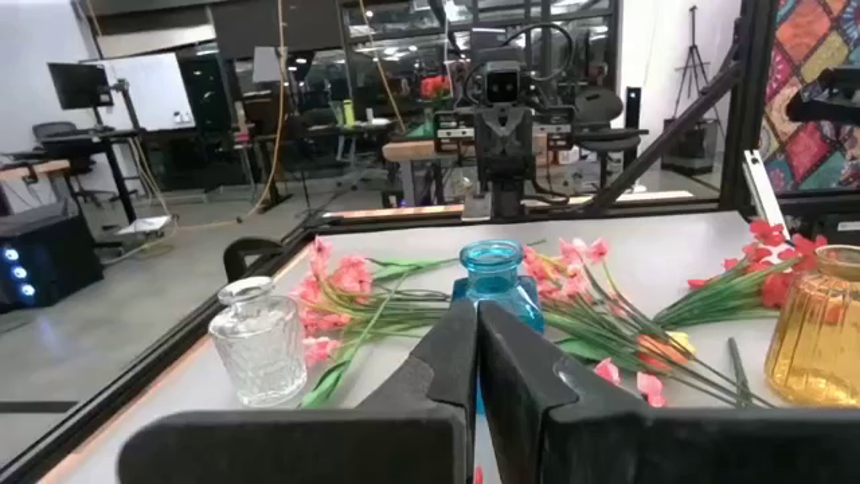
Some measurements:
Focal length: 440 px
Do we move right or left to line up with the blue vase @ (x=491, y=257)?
Right
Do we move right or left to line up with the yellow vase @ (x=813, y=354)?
Right
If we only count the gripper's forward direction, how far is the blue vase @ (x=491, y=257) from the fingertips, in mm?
191 mm
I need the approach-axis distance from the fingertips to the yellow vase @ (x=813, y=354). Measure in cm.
16.8 cm
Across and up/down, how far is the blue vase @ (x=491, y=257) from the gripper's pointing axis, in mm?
Right by 29 mm / down by 57 mm
